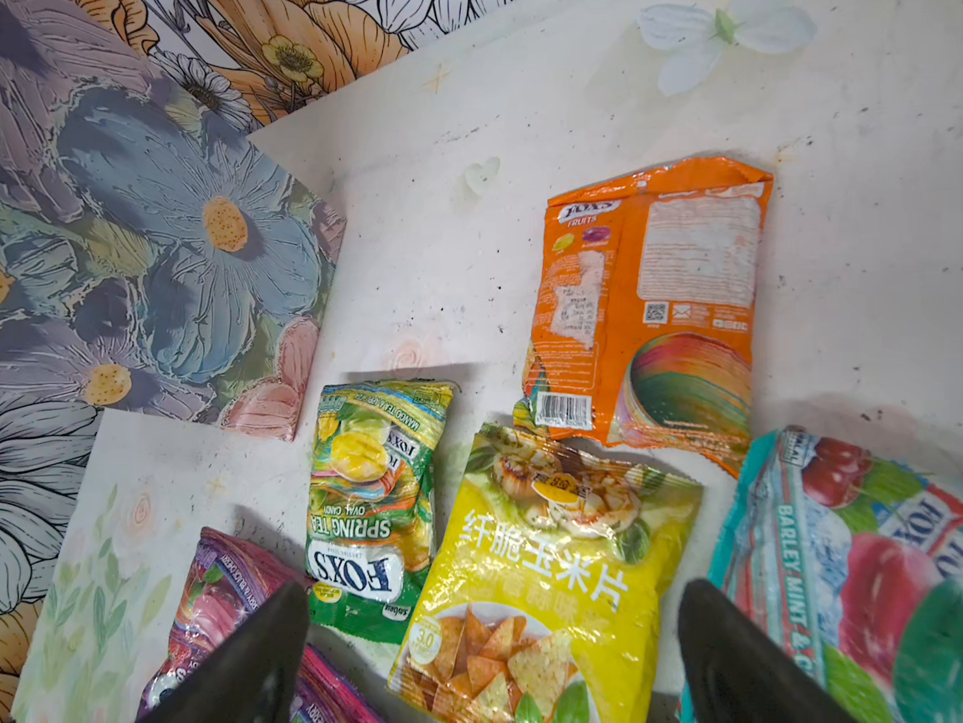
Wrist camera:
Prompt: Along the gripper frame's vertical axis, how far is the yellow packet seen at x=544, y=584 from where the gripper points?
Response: Down: 4.3 in

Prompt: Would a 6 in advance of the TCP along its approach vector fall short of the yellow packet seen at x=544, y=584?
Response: No

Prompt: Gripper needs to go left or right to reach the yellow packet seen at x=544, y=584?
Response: Right

